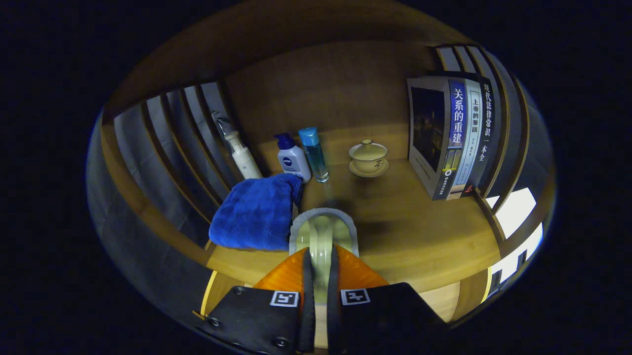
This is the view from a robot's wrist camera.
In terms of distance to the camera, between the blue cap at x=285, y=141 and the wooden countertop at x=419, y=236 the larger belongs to the blue cap.
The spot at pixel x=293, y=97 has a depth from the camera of 0.33 meters.
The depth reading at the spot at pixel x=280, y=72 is 0.29 meters.
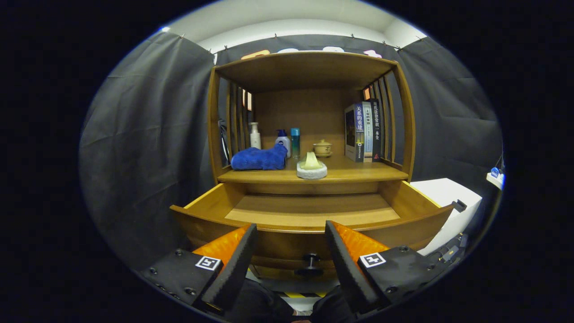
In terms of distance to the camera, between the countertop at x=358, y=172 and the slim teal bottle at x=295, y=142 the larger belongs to the slim teal bottle.
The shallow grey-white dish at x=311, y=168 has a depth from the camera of 0.36 meters.
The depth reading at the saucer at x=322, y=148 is 0.60 meters.
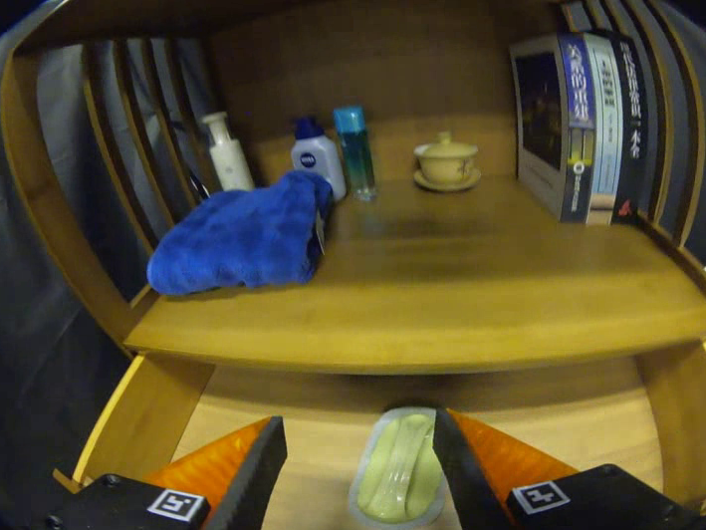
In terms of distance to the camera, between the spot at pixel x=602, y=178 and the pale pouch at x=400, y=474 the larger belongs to the spot at pixel x=602, y=178.
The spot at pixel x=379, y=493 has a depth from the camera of 0.18 meters.
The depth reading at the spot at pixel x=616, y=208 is 0.25 meters.
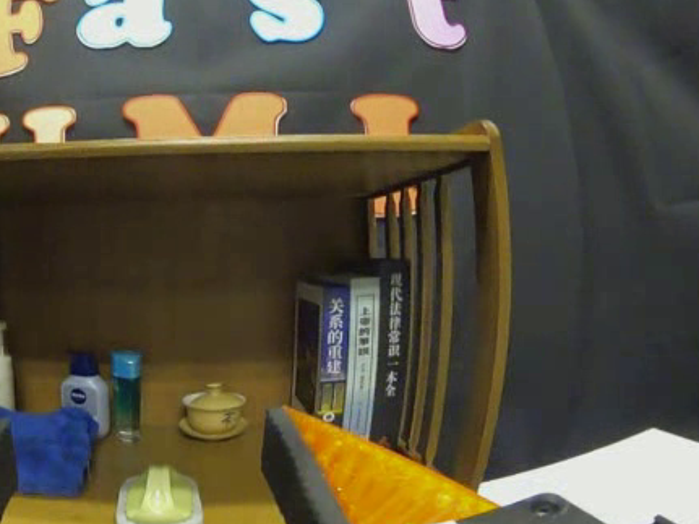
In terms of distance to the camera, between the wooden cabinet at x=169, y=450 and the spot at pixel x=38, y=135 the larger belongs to the spot at pixel x=38, y=135.
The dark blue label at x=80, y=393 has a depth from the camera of 0.61 meters.
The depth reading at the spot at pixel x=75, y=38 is 1.00 meters.
